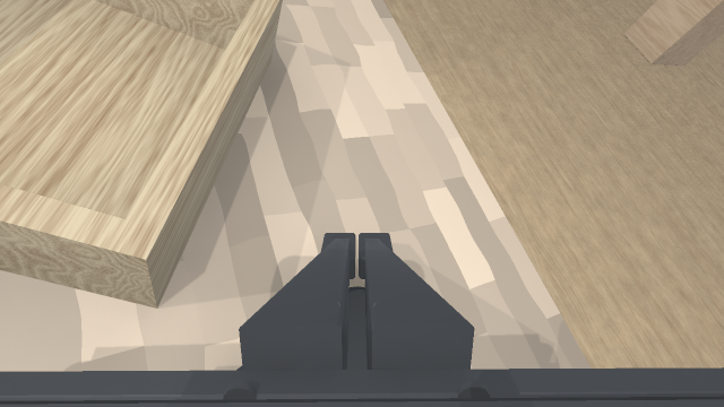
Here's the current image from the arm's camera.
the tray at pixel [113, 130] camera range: 13cm.
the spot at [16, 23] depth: 14cm.
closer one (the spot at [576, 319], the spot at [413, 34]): The spot at [576, 319].
